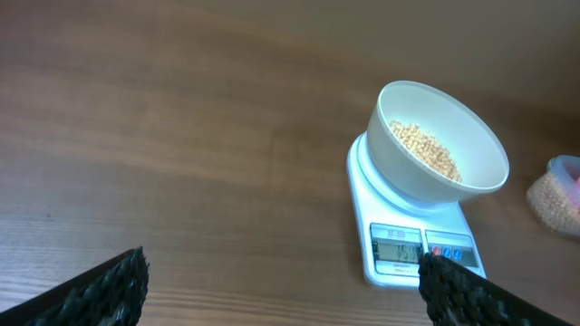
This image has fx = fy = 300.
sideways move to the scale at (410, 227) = Right: 5.4 inches
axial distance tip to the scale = 7.9 inches
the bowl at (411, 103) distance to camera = 15.9 inches
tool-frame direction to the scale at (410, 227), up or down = Down
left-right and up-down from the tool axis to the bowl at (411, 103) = Right: 6.5 inches / down: 1.2 inches
